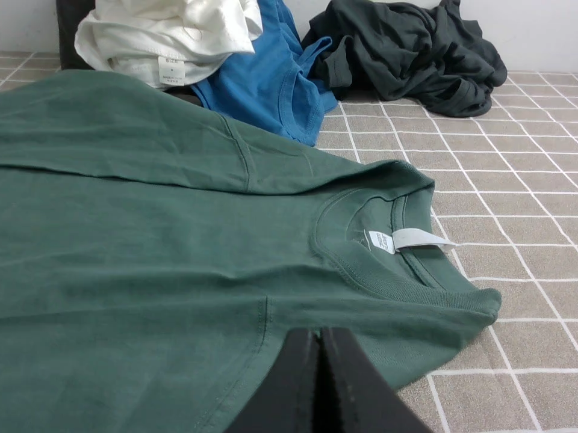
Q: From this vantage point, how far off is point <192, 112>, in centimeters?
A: About 51.0 cm.
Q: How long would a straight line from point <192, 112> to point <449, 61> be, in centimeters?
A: Around 31.2 cm, point to point.
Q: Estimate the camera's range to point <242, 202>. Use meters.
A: 0.443 m.
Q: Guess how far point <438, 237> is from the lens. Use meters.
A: Around 0.404 m.
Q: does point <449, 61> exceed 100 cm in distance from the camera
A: Nope.
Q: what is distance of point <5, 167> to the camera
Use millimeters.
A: It's 460 mm away.
